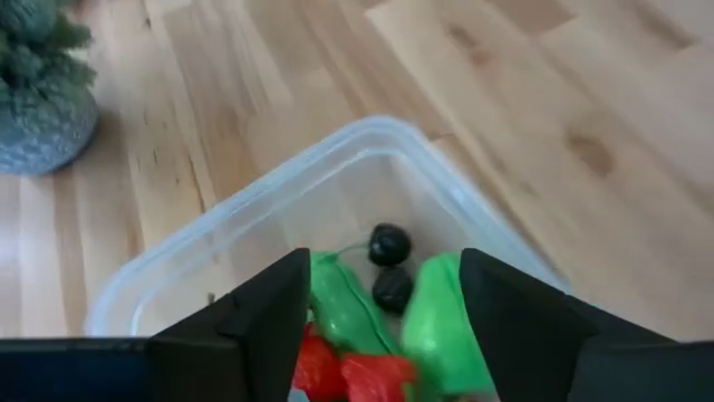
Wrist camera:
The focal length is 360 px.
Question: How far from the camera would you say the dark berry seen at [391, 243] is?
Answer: ~7.7 inches

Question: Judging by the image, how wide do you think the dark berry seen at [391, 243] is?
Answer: ~0.9 inches

